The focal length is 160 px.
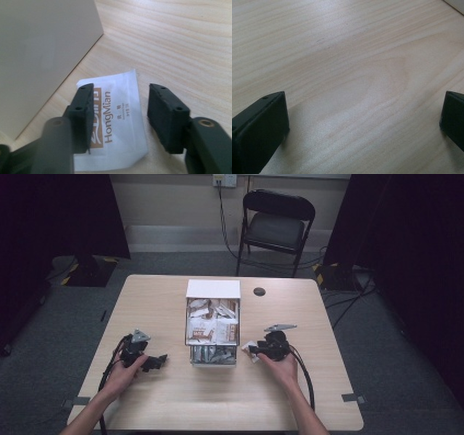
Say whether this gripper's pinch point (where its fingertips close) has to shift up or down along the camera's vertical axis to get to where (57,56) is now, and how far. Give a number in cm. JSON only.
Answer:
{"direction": "up", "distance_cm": 3.1}

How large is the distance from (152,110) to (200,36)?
3.66 inches

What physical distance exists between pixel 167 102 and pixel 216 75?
7.0cm

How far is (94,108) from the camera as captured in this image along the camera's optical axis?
0.122 m

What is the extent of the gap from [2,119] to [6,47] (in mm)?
50

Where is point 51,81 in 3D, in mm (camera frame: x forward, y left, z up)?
(127, 54, 4)

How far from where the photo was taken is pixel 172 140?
0.073 metres

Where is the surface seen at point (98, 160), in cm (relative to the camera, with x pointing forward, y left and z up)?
(10.3, 1.1, -4.8)

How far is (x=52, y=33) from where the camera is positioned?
0.359 ft

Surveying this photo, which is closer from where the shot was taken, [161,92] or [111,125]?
[161,92]

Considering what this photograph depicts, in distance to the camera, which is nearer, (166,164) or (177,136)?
(177,136)

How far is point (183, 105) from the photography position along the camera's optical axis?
0.235 feet

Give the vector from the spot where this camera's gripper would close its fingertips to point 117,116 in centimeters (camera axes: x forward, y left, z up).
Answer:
(0.3, 0.2, -1.5)

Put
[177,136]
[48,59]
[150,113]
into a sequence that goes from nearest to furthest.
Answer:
[177,136] < [150,113] < [48,59]

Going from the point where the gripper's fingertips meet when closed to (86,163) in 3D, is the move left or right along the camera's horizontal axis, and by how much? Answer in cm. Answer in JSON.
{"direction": "left", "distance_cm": 2.2}

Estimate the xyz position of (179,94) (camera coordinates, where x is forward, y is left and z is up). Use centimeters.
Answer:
(11.8, -4.7, -0.6)

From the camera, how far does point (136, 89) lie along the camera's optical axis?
12.6cm

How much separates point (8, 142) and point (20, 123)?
0.90 inches

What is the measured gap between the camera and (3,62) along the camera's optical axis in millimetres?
89

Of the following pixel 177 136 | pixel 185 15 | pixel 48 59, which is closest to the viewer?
pixel 177 136

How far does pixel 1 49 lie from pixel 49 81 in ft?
0.147

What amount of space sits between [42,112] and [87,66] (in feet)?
0.186

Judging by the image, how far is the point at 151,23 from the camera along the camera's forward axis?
0.517ft

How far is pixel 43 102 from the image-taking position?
13.0 centimetres

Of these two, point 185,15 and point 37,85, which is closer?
point 37,85

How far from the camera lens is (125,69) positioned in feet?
0.451

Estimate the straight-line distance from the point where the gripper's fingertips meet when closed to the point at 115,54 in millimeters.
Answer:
50
